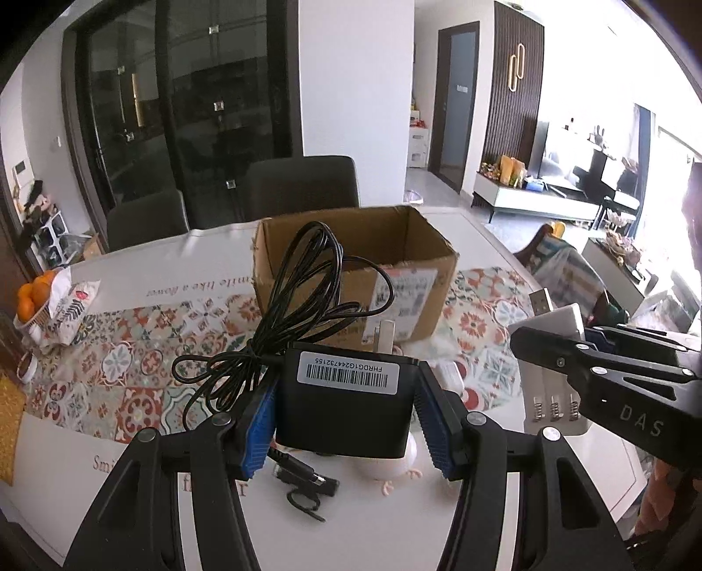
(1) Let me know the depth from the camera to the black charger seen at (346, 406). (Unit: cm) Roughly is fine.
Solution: Approx. 9 cm
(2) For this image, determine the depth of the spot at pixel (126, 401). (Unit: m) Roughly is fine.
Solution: Approx. 0.30 m
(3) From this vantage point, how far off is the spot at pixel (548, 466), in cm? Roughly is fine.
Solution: Approx. 5 cm
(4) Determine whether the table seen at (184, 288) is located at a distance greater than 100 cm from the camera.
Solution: No
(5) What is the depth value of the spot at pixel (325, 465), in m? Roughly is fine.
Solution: Approx. 0.27 m
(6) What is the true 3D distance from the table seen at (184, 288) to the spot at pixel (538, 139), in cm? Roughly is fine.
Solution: Approx. 326 cm
